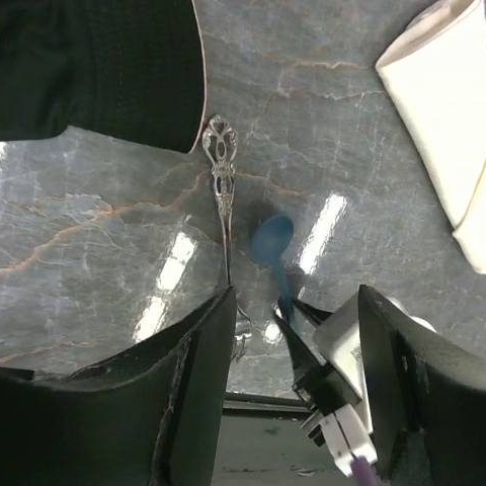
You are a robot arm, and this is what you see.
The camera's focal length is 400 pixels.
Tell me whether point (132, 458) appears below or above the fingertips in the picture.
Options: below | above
below
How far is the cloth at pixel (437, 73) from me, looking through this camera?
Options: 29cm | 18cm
29cm
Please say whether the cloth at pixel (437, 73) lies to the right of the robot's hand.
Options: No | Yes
Yes
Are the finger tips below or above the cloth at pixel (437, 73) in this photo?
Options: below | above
below
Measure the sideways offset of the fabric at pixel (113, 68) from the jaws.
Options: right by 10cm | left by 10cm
left by 10cm
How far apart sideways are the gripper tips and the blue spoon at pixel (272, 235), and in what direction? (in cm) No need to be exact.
Left by 2cm.
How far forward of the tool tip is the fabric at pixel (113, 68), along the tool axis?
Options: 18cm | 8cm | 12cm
12cm
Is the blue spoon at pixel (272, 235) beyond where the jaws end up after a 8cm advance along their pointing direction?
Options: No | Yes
Yes
